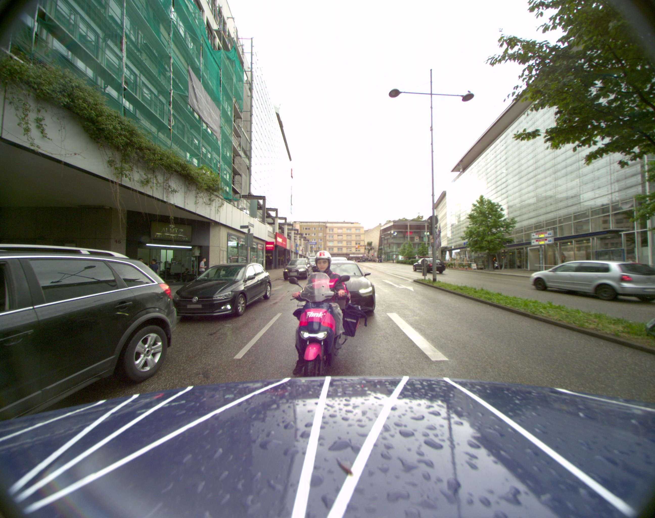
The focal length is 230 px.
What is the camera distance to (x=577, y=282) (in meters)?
9.10

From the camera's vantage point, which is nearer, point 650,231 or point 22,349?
point 22,349

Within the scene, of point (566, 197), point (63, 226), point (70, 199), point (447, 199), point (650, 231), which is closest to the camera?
point (70, 199)

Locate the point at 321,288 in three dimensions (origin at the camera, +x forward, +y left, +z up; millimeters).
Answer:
(3326, 108, -393)

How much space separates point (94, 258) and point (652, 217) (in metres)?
28.1

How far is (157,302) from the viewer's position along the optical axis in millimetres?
3375

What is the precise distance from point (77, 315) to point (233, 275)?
19.9 feet

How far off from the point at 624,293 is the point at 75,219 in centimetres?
2268

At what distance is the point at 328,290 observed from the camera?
11.0 ft

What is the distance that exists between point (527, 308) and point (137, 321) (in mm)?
8478

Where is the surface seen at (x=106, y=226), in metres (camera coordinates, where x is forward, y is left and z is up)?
(11.17, 10.80, 1.69)

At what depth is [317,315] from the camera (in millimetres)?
3006

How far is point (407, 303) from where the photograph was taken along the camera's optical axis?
27.0ft

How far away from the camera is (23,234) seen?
11.1 meters

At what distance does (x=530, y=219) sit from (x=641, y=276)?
3001 cm

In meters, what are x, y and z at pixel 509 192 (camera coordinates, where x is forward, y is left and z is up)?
(35.57, -27.97, 10.63)

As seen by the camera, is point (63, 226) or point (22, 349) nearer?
point (22, 349)

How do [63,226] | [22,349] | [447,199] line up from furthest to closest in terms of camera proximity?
[447,199] > [63,226] > [22,349]

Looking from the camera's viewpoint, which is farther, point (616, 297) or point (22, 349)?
point (616, 297)

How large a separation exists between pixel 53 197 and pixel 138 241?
3.32 meters

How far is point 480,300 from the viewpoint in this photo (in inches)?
311

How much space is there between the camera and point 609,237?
880 inches

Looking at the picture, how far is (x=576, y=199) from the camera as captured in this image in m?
24.4
